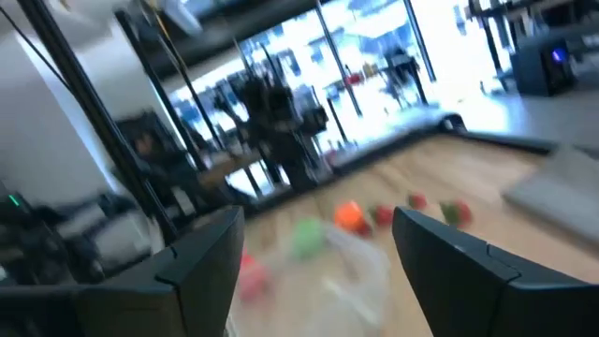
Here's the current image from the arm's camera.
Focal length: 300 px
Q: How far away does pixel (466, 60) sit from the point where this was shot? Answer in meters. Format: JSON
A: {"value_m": 3.94}
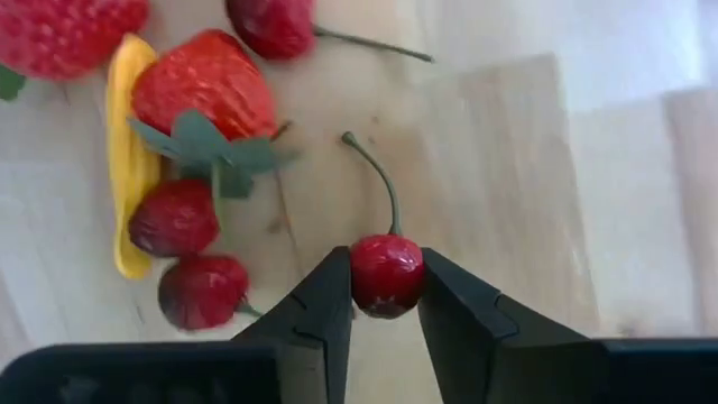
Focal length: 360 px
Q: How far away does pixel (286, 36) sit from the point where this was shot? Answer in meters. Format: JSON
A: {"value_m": 0.09}
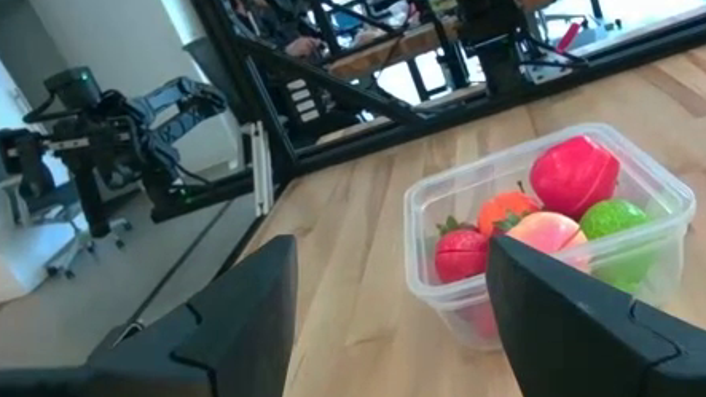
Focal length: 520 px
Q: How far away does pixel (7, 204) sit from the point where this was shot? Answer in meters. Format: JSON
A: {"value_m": 3.39}
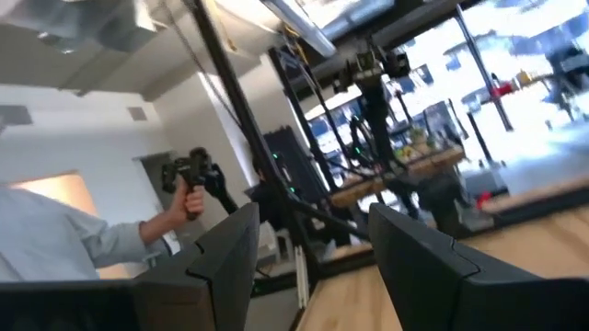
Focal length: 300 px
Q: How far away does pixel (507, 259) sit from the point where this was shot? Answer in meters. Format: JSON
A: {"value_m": 0.54}
